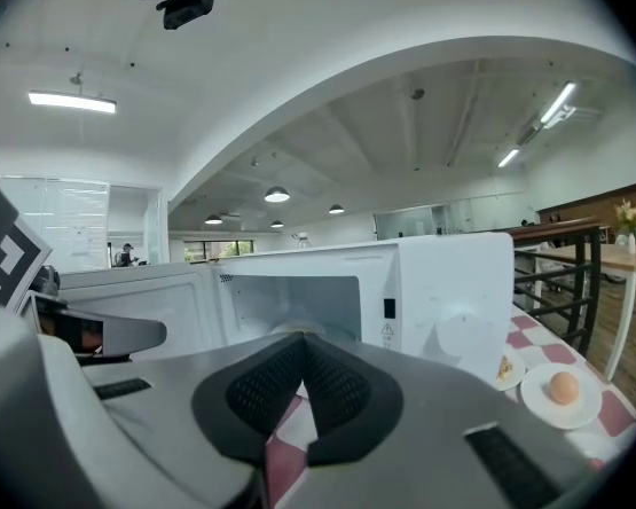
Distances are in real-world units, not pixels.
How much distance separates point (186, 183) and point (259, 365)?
285.7cm

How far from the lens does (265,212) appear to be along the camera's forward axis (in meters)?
4.555

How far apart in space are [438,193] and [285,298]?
15.014 ft

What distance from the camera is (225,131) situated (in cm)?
141.9

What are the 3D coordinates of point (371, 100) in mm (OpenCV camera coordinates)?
(813, -2150, 1908)

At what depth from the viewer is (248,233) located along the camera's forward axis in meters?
4.450

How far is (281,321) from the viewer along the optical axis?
47.9cm

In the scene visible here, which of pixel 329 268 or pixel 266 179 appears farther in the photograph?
pixel 266 179

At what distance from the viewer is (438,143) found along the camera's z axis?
279.3 cm

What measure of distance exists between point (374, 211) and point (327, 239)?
144.8cm

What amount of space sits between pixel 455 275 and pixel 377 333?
0.101 m

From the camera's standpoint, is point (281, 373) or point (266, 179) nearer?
point (281, 373)

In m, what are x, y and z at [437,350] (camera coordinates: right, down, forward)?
(0.102, 0.081, 0.125)

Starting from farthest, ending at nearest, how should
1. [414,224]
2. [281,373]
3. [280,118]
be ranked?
[414,224], [280,118], [281,373]

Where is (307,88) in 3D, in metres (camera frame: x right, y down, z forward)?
(-0.045, -1.156, 0.921)

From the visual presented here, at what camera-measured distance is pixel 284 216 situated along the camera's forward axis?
4742mm

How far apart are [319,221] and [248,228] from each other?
1.979 meters

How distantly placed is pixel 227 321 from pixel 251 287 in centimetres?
10.9

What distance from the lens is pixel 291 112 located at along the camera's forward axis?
1.123 m

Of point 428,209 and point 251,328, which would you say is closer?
point 251,328

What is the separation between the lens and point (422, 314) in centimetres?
13.2

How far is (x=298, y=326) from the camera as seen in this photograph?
16.15 inches

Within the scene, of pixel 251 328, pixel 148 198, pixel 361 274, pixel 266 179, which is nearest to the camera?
pixel 361 274
